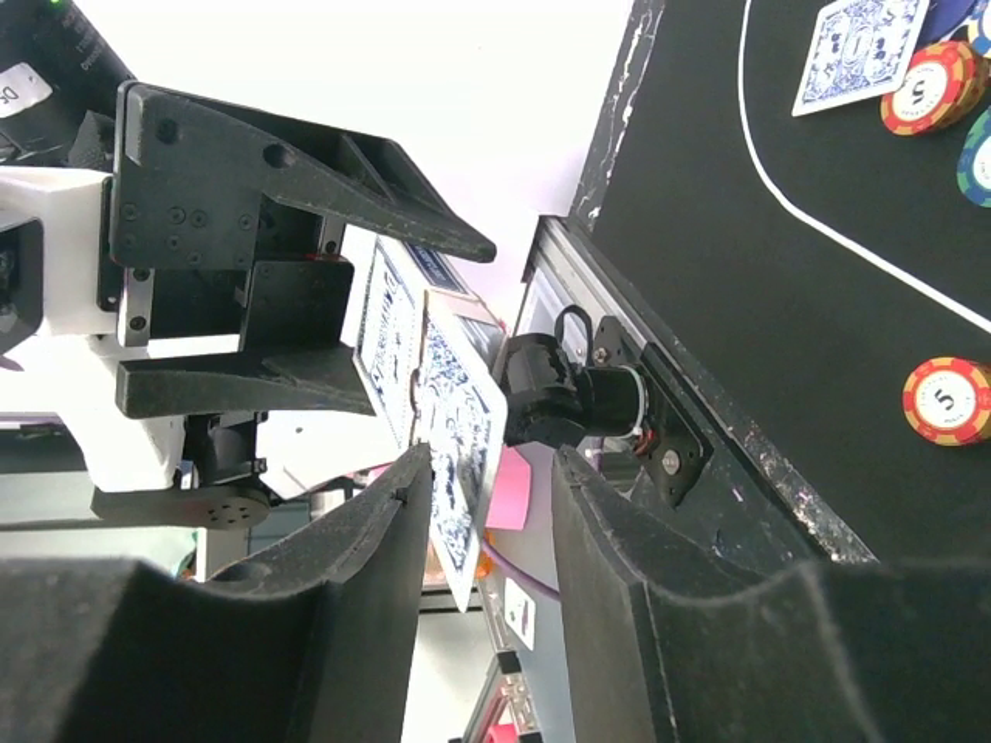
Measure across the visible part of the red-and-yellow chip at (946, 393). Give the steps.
Actual size: about 4.0 cm
Endpoints: (946, 358), (946, 445)
Size in pixels = 445 - 358 = 87 px
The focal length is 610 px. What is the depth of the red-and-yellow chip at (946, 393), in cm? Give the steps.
Depth = focal length * actual size / size in pixels = 610 * 4.0 / 87 = 28.0 cm
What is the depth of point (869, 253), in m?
0.33
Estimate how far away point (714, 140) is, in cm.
46.0
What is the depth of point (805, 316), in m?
0.38
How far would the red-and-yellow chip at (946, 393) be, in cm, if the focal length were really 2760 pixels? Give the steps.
Depth = focal length * actual size / size in pixels = 2760 * 4.0 / 87 = 126.9 cm
